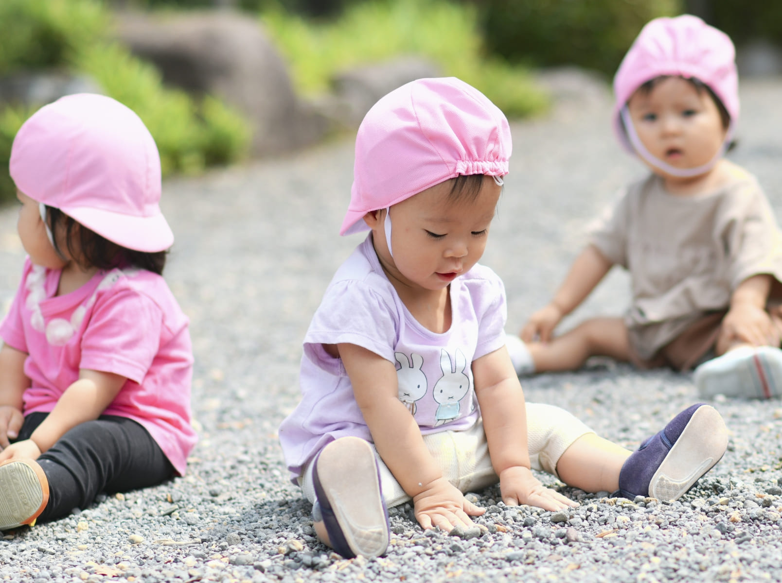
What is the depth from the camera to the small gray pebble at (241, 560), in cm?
205.9
